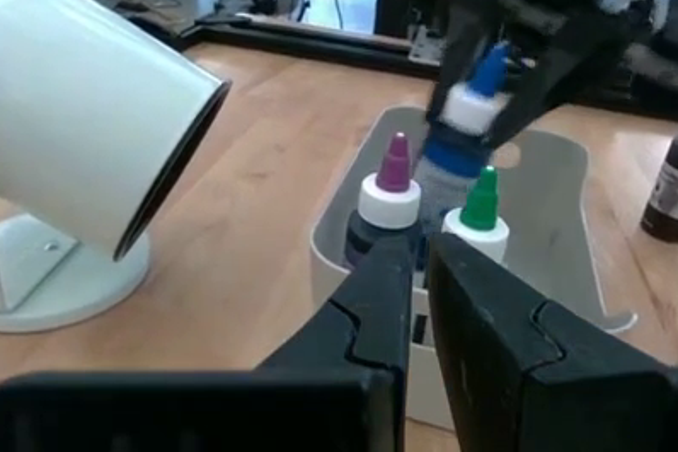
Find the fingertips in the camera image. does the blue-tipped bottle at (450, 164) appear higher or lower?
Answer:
higher
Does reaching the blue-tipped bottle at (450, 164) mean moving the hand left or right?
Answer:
right
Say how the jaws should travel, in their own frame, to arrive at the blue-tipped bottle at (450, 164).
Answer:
right: 1.2 inches, then down: 1.5 inches, then forward: 5.7 inches
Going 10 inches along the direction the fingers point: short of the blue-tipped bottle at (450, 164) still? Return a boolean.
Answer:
false
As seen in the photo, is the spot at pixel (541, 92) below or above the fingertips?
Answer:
above
